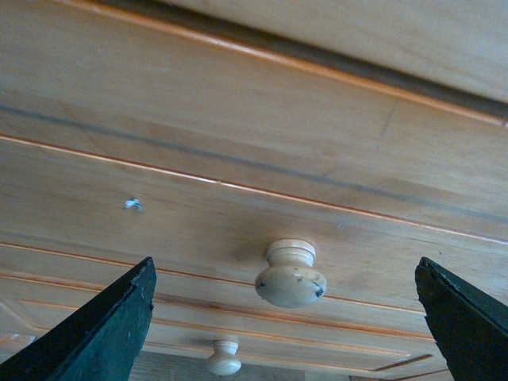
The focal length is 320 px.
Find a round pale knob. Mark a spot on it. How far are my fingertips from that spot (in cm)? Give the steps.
Where the fingertips would meet: pixel (279, 265), depth ~ 10.0 cm
Round pale knob: pixel (223, 363), depth ~ 22.1 cm
Forward = object depth - fingertip depth = 22.1 - 10.0 = 12.1 cm
Right of the fingertips ~ -3.0 cm
Down from the fingertips ~ 9.6 cm
Total distance = sqrt(forward**2 + right**2 + down**2) = sqrt(12.1**2 + (-3.0)**2 + 9.6**2) = 15.7 cm
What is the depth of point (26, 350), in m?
0.062
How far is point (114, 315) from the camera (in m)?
0.074
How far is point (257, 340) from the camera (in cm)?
22.4
